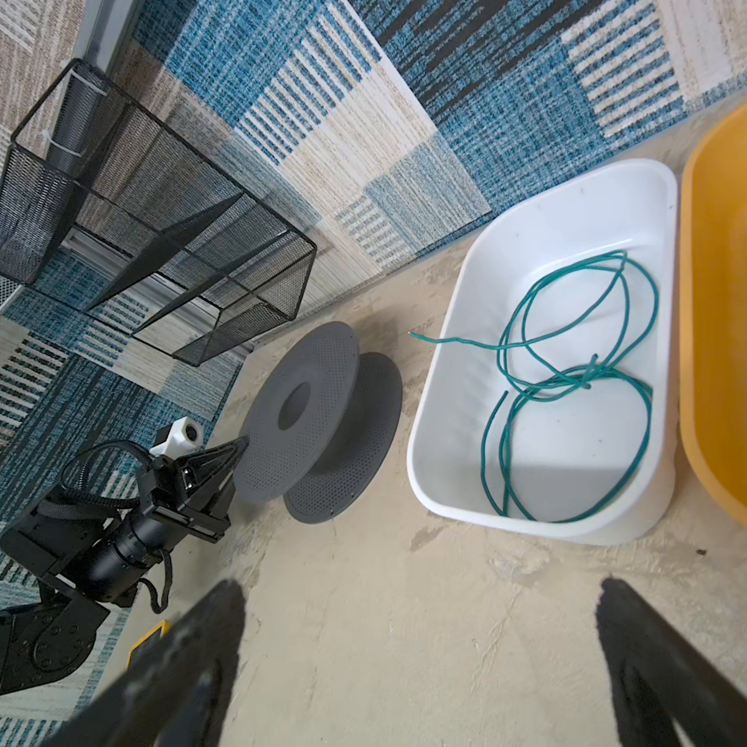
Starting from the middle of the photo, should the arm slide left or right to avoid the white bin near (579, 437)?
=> Left
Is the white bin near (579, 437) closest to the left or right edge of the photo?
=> Right
